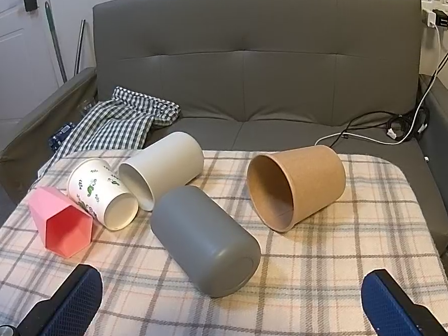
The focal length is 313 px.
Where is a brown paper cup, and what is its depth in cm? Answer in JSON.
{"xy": [297, 185], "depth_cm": 30.5}
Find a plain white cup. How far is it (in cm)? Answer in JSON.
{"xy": [163, 168], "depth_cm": 37.3}
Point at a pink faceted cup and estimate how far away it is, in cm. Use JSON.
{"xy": [59, 221], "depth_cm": 31.0}
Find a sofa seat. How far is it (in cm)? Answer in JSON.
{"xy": [380, 132], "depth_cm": 90.3}
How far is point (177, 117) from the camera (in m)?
1.059
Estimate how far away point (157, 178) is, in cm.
36.4
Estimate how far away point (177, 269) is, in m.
0.316
